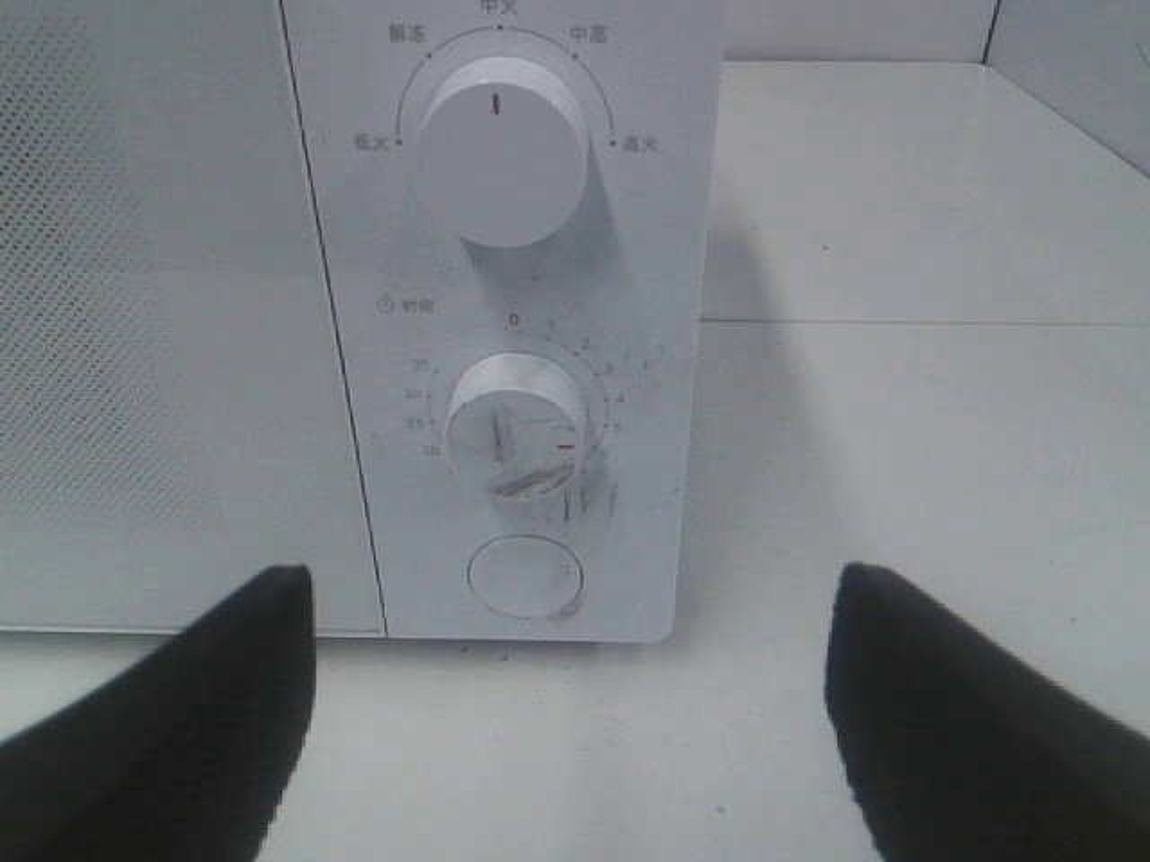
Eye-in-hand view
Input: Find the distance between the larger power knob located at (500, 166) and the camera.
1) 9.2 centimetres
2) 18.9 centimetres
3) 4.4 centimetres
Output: 2
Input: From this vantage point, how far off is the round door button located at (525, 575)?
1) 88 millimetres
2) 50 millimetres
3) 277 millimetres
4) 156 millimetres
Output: 3
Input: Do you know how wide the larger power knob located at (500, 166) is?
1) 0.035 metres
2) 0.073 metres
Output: 1
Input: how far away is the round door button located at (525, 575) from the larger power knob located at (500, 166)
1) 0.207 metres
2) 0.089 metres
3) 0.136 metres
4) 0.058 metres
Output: 3
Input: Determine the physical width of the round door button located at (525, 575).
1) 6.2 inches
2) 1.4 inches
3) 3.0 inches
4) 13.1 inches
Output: 2
